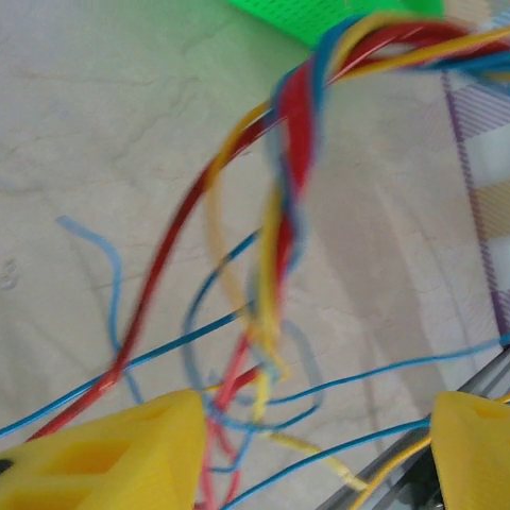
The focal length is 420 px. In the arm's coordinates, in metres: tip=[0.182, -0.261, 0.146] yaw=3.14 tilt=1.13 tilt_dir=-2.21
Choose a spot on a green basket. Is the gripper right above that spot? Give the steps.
Green basket: pixel (305, 20)
Where the gripper would land: (73, 414)
Gap right in the image ~ 0.095 m
Gap up in the image ~ 0.272 m
Image right, in the arm's axes = (cos(yaw), sin(yaw)) = (cos(3.14), sin(3.14)) = (-1.000, 0.002)
Image up, in the arm's axes = (-sin(yaw), cos(yaw)) = (-0.002, -1.000)
Move = gap right * image right + gap up * image up = 0.095 * (-1.000, 0.002) + 0.272 * (-0.002, -1.000) = (-0.096, -0.272) m
Target = tip + move = (0.182, -0.261) + (-0.096, -0.272) = (0.086, -0.533) m
Length of the move = sqrt((-0.096)**2 + (-0.272)**2) = 0.288 m
Lined up (within 0.02 m)? 0.288 >= 0.02, so no
